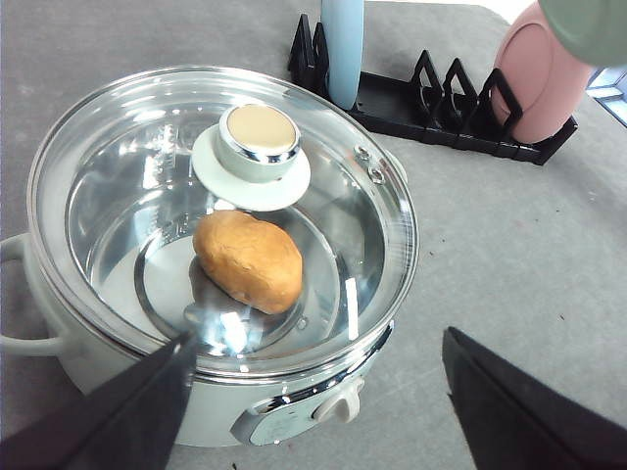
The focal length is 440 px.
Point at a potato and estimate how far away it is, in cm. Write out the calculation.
Position in the image: (249, 257)
Endpoints: (194, 234), (301, 283)
Size in the image = sqrt((301 - 194)^2 + (283 - 234)^2) = 118 px
True size: about 8.9 cm
Distance from the camera = focal length * true size / size in the image = 440 * 8.9 / 118 = 33.2 cm
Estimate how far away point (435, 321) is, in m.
0.459
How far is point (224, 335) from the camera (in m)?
0.337
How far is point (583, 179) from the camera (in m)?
0.722
